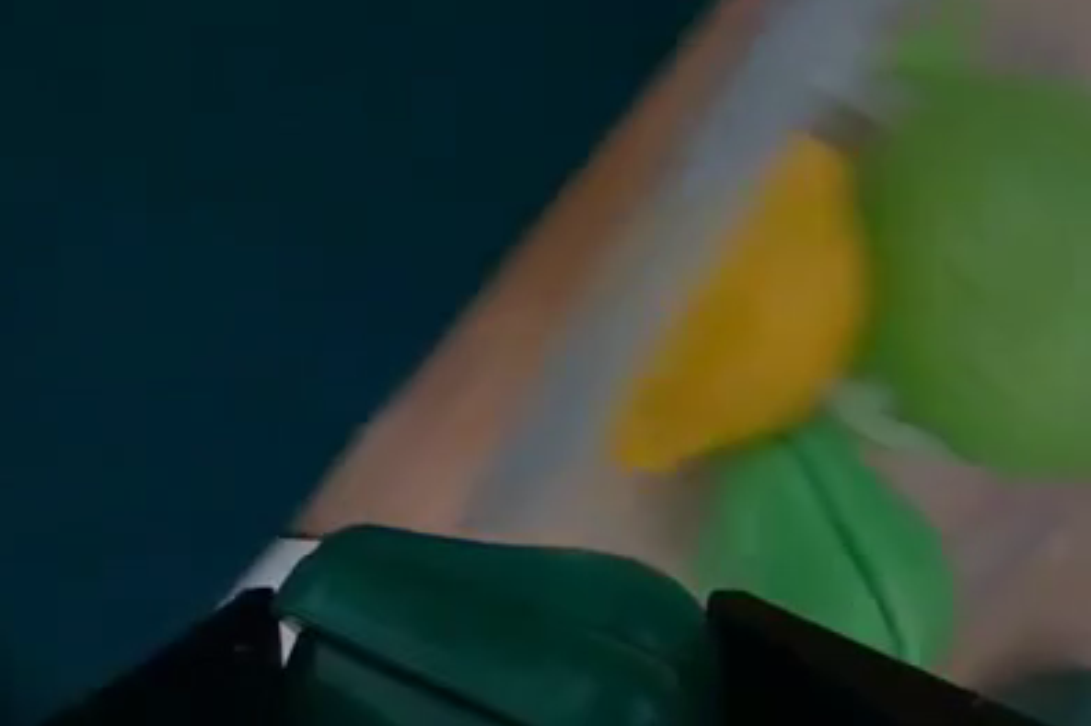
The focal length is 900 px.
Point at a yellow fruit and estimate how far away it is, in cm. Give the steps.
Position in the image: (758, 349)
Endpoints: (689, 457), (855, 192)
Apparent span = √((855 - 689)² + (457 - 192)²) = 313 px
True span ≈ 5.0 cm
Distance = focal length · true span / apparent span = 900 · 5.0 / 313 = 14.4 cm
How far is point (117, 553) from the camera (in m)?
0.193
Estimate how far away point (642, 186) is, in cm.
16.8
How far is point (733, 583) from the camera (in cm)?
18.8
